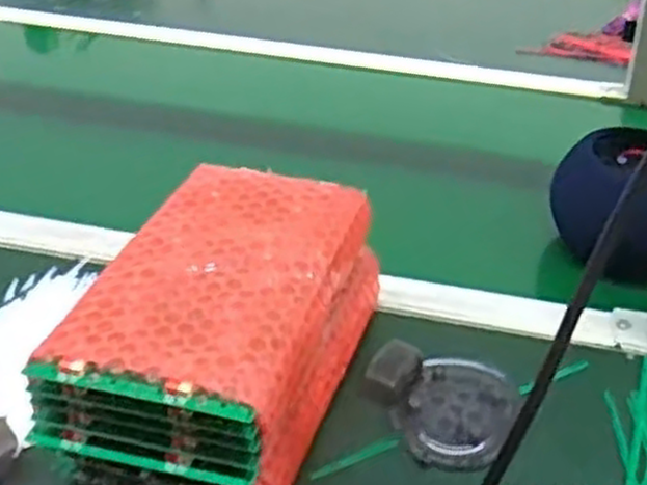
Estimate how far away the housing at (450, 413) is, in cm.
53.6
